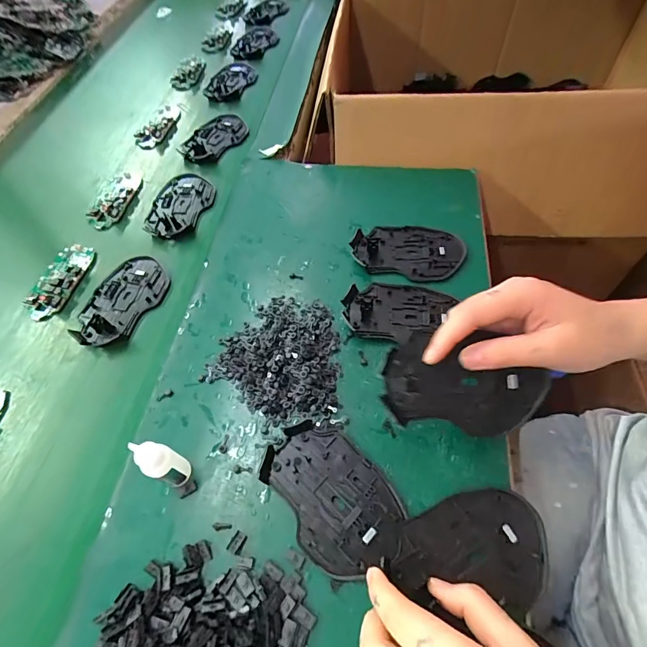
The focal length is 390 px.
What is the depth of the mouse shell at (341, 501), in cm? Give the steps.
Edge pixels: (267, 449), (367, 549)
True size ~ 10.3 cm
Size in the image = sqrt((367 - 267)**2 + (549 - 449)**2) = 141 px
Depth = focal length * true size / size in the image = 390 * 10.3 / 141 = 28.5 cm
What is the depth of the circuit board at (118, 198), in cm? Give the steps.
Edge pixels: (131, 173), (95, 229)
True size ~ 8.4 cm
Size in the image = sqrt((131 - 95)**2 + (229 - 173)**2) = 67 px
Depth = focal length * true size / size in the image = 390 * 8.4 / 67 = 48.9 cm
